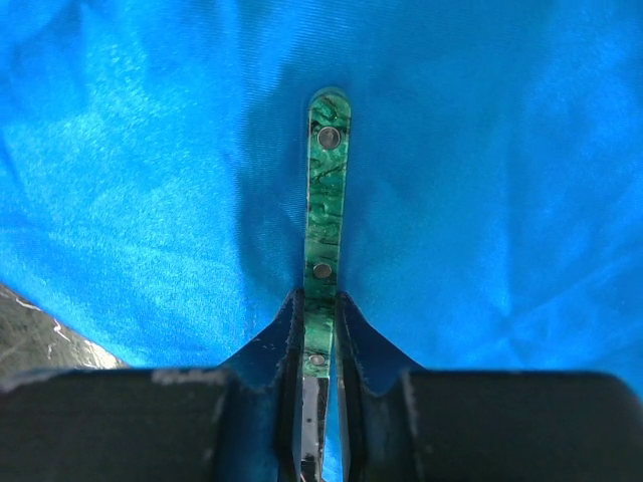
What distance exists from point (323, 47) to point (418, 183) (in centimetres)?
4.8

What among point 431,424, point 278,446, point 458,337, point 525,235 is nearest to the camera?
point 431,424

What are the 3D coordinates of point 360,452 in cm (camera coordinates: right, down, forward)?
(0.6, 3.3, 6.3)

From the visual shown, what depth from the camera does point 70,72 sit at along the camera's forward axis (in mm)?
103

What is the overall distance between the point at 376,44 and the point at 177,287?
105 millimetres

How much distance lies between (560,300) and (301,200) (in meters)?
0.105

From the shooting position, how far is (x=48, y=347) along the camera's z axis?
171 millimetres

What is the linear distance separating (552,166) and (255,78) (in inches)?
3.51

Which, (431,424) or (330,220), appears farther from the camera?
(330,220)

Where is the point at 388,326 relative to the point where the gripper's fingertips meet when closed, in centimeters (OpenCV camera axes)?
(2.7, 1.3, 0.8)

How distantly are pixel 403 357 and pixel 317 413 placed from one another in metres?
0.106

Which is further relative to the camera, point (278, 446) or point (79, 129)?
point (79, 129)

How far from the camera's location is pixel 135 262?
0.453ft

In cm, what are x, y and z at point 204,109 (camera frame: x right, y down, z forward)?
(-3.3, -3.7, 10.8)

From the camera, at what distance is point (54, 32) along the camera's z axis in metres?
0.097

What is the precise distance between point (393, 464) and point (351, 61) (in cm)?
9.1

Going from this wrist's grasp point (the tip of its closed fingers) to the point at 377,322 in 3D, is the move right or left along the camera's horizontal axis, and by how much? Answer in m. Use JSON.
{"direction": "right", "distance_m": 0.022}

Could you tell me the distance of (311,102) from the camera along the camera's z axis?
0.104m

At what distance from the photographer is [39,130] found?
0.111 m

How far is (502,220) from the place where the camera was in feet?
0.417

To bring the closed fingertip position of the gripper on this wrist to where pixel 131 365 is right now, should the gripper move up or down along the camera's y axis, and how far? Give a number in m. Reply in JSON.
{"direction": "down", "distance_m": 0.031}

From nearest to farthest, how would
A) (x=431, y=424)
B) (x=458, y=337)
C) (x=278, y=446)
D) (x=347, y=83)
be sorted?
(x=431, y=424), (x=278, y=446), (x=347, y=83), (x=458, y=337)

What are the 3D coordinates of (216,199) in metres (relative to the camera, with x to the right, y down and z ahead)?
(-0.034, -0.015, 0.124)

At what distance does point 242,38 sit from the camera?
3.83 inches

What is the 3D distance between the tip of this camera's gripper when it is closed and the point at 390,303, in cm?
2.7

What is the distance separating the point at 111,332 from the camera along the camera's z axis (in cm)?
15.2

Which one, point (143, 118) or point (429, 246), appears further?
point (429, 246)
